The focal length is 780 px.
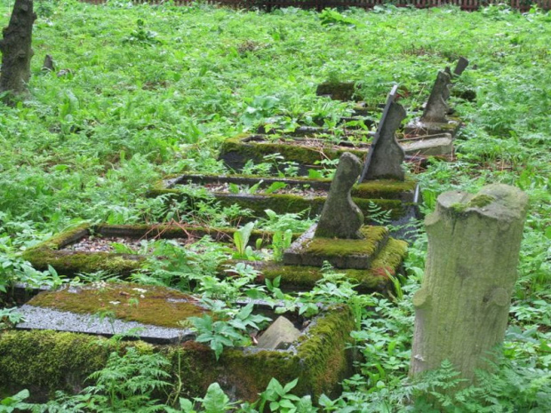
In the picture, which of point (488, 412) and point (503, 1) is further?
point (503, 1)

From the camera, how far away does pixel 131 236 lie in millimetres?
6559

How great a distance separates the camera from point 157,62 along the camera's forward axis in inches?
605

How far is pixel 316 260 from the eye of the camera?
5.27 m

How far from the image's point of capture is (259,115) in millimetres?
10891

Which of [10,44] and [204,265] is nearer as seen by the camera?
[204,265]

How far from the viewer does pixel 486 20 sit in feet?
69.7

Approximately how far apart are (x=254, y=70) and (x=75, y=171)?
681 cm

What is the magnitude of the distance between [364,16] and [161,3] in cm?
699

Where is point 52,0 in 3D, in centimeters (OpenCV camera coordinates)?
(-656, -608, 2286)

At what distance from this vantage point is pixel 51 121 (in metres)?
10.9

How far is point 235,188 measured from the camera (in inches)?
294

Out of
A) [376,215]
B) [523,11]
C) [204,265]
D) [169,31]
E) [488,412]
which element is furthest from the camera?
[523,11]

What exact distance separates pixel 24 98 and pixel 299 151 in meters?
5.36

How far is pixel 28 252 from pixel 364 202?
288 centimetres

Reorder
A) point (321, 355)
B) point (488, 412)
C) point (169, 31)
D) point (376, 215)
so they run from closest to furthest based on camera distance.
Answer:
point (488, 412)
point (321, 355)
point (376, 215)
point (169, 31)

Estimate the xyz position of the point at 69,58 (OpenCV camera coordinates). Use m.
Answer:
(-4.11, -2.97, 15.50)

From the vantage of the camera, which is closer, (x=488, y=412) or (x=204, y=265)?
(x=488, y=412)

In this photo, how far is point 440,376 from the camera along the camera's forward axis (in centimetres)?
332

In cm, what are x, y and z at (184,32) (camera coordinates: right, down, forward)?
(-221, -423, 1881)

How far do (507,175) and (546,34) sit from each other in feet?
34.2

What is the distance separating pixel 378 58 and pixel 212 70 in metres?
3.24

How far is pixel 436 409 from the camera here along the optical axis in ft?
11.2
